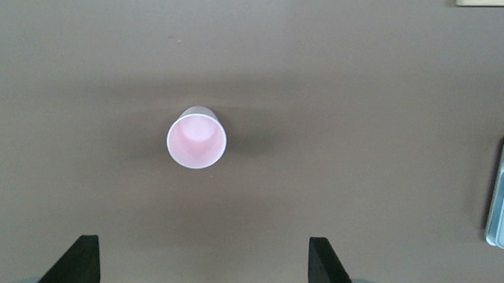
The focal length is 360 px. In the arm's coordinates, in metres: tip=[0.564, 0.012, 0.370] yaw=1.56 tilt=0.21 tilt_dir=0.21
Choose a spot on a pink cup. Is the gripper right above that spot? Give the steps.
Pink cup: pixel (195, 138)
Spot straight below the gripper: (208, 80)
Error right in the picture ~ -0.023 m
Error up in the picture ~ -0.089 m
Picture right, in the arm's axes = (cos(yaw), sin(yaw)) = (cos(1.56), sin(1.56)) = (0.011, 1.000)
Picture up, in the arm's axes = (-sin(yaw), cos(yaw)) = (-1.000, 0.011)
Move = error right * picture right + error up * picture up = -0.023 * (0.011, 1.000) + (-0.089) * (-1.000, 0.011) = (0.089, -0.024) m
New position = tip + move = (0.564, 0.012) + (0.089, -0.024) = (0.653, -0.012) m
Length of the move = sqrt(0.089**2 + (-0.024)**2) = 0.092 m
Lined up (within 0.02 m)? 0.092 >= 0.02, so no
